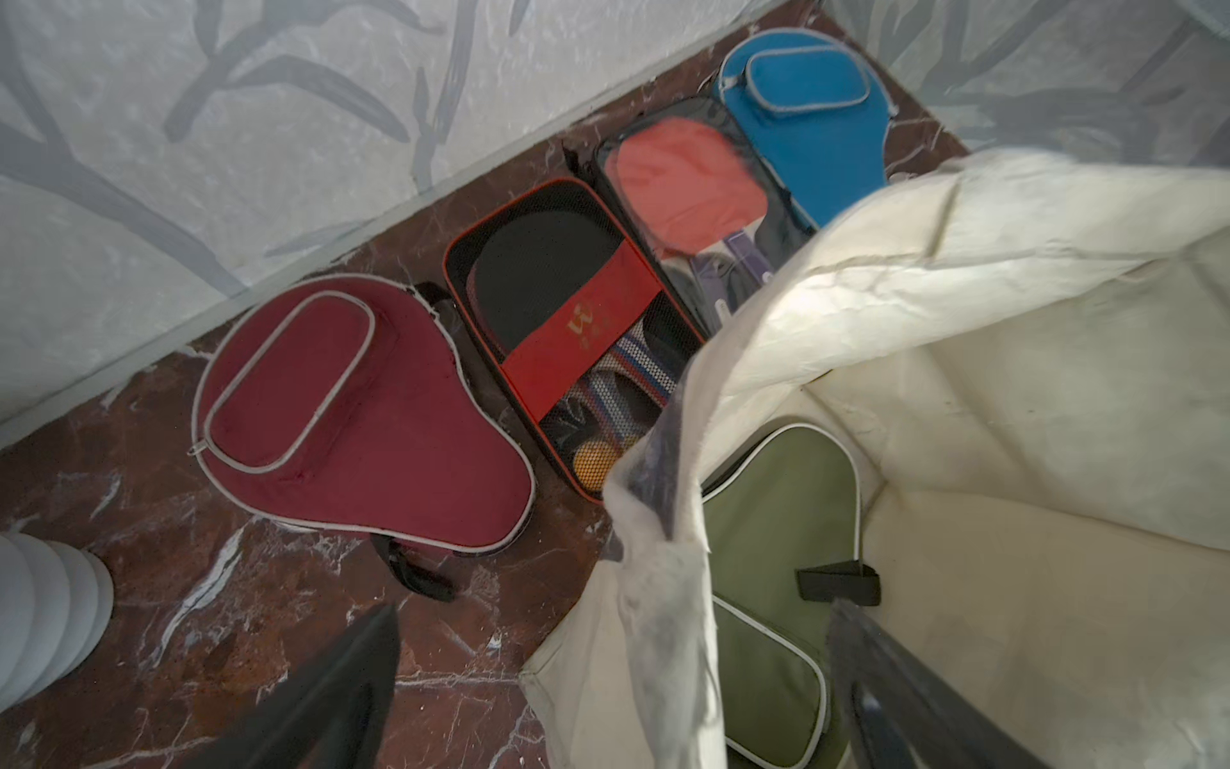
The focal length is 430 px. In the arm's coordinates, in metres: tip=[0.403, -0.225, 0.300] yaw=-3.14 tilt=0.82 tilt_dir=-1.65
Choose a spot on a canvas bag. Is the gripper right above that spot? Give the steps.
Canvas bag: at (1006, 305)
Going straight down, the gripper lands at: (583, 568)
Offset right in the picture ≈ 0.153 m
Offset up in the picture ≈ 0.097 m
Picture right, in the arm's axes = (cos(yaw), sin(yaw)) = (cos(-3.14), sin(-3.14)) = (-1.000, -0.002)
Picture up, in the arm's axes = (-sin(yaw), cos(yaw)) = (0.002, -1.000)
Move = offset right · picture right + offset up · picture up = 0.153 · (-1.000, -0.002) + 0.097 · (0.002, -1.000) = (-0.153, -0.097) m
Target = tip + move = (0.403, -0.225) + (-0.153, -0.097) = (0.250, -0.322) m
Distance to move = √((-0.153)² + (-0.097)²) = 0.181 m
Lined up (within 0.02 m)? 0.181 ≥ 0.02, so no
